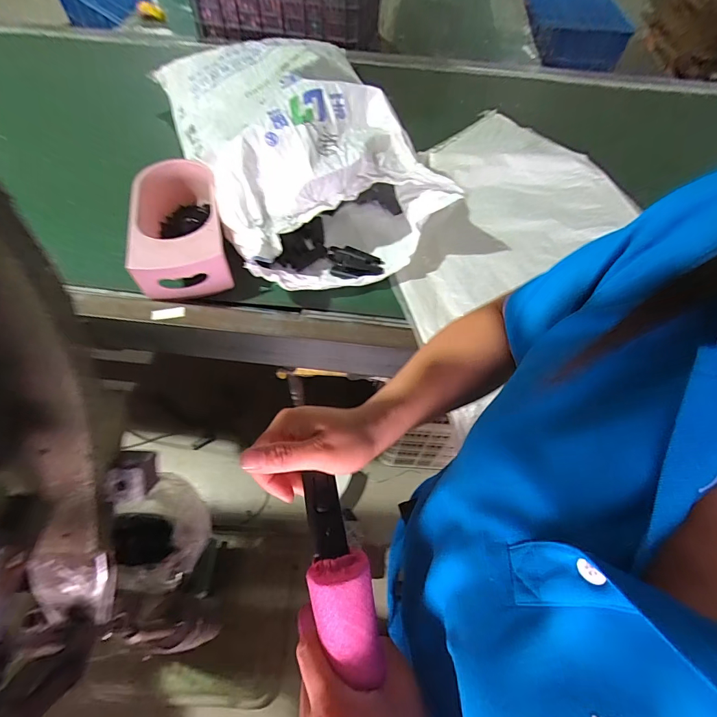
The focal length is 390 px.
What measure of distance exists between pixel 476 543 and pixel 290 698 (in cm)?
118.6

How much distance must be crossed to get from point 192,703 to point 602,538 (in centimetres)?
126.8

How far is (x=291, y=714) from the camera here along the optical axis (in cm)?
103.7

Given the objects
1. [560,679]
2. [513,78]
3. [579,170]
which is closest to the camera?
[560,679]

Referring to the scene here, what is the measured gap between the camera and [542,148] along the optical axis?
1.03 m

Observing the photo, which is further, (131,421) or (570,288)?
(131,421)

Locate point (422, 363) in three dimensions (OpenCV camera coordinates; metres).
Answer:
(0.061, 0.005, 0.374)

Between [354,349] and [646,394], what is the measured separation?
19.79 inches

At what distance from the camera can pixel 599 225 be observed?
2.838 ft

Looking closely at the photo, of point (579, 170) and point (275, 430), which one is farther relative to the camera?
point (579, 170)

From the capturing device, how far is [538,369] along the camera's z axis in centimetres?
25.4

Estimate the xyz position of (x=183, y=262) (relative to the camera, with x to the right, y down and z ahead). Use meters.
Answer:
(-0.286, -0.156, 0.635)

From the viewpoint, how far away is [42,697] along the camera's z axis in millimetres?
200

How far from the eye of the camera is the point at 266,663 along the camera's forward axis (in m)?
1.03

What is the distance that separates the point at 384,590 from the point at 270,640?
0.35 metres

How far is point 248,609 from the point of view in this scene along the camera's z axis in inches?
41.79

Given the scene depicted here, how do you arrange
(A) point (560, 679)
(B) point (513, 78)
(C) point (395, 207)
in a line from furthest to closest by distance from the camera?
(B) point (513, 78) → (C) point (395, 207) → (A) point (560, 679)

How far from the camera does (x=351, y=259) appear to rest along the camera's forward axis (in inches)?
28.94

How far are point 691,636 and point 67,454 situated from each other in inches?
10.04

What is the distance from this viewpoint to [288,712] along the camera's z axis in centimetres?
104.3

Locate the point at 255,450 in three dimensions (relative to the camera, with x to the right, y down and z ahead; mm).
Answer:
(-74, 67, 280)

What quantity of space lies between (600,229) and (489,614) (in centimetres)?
91.1

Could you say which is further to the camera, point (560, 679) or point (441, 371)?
point (441, 371)
